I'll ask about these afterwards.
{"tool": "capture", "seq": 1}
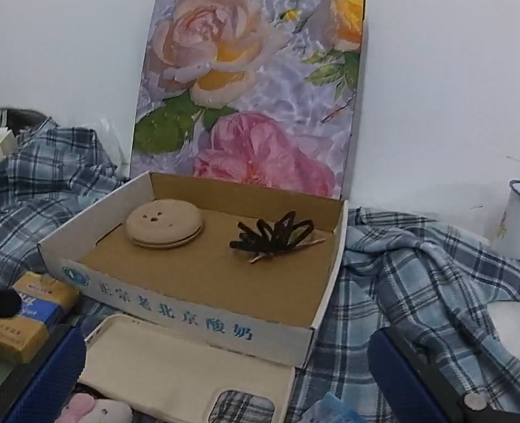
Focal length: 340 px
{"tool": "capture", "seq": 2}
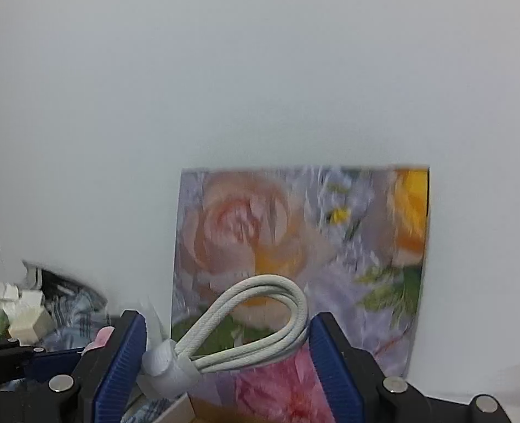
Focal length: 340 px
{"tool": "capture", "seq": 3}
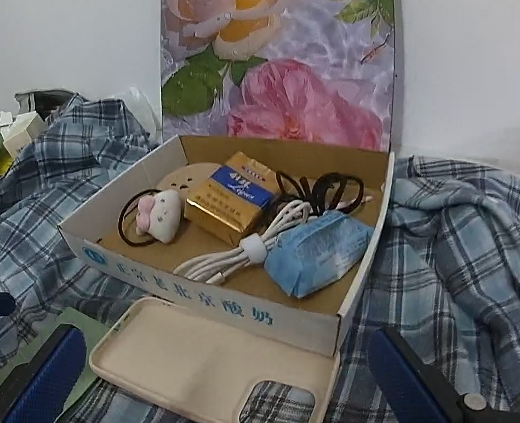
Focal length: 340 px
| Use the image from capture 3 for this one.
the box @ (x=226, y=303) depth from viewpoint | 19 cm. |
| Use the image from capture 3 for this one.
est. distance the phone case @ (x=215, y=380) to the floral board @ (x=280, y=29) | 33 cm. |
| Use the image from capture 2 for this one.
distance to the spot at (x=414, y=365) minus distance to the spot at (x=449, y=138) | 6 cm. |
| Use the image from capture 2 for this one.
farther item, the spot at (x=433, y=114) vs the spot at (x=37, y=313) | The spot at (x=37, y=313). |
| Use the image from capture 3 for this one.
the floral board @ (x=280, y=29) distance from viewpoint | 32 cm. |
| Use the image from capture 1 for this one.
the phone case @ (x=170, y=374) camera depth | 20 cm. |
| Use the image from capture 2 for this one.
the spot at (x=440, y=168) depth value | 32 cm. |
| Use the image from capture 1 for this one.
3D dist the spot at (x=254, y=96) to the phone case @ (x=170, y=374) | 31 cm. |
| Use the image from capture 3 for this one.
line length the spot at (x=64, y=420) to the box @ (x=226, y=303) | 13 cm. |
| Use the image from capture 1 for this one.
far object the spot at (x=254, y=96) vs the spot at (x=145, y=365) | The spot at (x=254, y=96). |
